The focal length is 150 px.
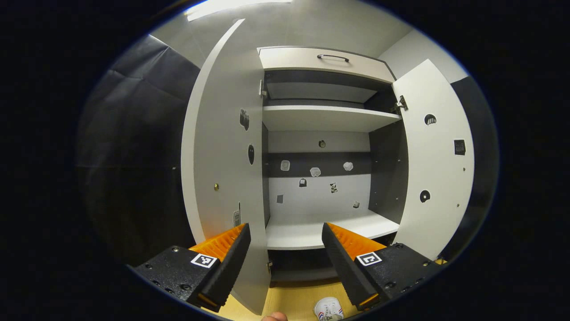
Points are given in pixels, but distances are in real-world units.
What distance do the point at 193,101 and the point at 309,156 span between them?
0.521 m

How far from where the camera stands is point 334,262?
0.084 m

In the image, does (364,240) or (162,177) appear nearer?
(364,240)

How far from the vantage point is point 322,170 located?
0.583 meters

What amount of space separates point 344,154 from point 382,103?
12.54 inches

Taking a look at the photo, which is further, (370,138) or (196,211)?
(370,138)

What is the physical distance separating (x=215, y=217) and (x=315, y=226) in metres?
0.463

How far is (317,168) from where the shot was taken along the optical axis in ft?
1.915

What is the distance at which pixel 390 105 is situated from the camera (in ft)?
1.314

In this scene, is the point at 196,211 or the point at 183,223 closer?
the point at 196,211

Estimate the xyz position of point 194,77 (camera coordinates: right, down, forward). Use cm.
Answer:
(-51.5, -55.2, 55.5)

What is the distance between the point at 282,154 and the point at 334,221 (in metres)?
0.379

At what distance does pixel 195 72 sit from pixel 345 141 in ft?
3.058

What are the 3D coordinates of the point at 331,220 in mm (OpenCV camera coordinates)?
(188, 268, 512)

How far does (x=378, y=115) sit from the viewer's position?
1.186 feet

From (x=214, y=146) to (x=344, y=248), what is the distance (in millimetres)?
157

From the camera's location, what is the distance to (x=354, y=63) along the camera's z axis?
365mm

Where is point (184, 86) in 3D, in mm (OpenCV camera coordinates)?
(-512, -440, 493)

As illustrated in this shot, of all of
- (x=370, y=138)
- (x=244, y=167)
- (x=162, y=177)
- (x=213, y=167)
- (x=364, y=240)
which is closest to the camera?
(x=364, y=240)

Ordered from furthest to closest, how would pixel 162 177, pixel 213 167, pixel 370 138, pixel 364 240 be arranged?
pixel 370 138 → pixel 162 177 → pixel 213 167 → pixel 364 240

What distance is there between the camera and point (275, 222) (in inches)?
21.13

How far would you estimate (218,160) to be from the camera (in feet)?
0.450

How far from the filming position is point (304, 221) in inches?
20.95
